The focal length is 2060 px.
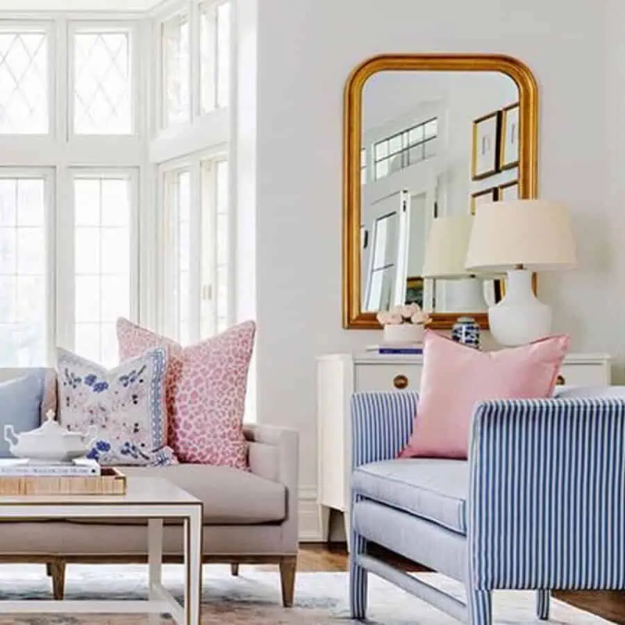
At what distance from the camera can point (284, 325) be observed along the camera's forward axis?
8751mm

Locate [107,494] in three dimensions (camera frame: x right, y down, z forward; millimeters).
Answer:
(-498, 442, 4988)

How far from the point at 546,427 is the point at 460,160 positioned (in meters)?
4.13

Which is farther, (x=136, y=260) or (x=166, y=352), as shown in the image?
(x=136, y=260)

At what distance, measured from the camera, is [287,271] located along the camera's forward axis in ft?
28.8

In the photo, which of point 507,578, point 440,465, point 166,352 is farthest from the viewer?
point 166,352

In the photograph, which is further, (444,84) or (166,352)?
(444,84)

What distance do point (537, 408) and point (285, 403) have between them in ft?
13.0

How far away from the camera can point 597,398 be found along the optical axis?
4934 millimetres

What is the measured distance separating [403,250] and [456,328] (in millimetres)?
636

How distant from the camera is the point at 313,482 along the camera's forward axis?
8751 millimetres

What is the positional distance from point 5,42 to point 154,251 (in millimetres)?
1276

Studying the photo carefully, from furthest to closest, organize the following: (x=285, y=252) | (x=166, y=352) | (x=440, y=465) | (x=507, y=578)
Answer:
(x=285, y=252), (x=166, y=352), (x=440, y=465), (x=507, y=578)

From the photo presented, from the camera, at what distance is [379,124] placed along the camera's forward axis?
28.9 ft

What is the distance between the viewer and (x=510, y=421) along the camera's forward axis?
15.8 ft

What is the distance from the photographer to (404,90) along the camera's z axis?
887 centimetres

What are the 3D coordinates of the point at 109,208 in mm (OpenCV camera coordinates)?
(-1014, -518, 10265)

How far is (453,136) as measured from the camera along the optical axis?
8.89m

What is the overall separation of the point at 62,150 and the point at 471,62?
2.33 metres

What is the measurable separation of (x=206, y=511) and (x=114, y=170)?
423cm

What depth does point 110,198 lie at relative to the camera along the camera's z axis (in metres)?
10.3

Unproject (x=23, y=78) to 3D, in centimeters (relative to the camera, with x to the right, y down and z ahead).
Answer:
(-143, -117, 1023)

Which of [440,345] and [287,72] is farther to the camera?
[287,72]
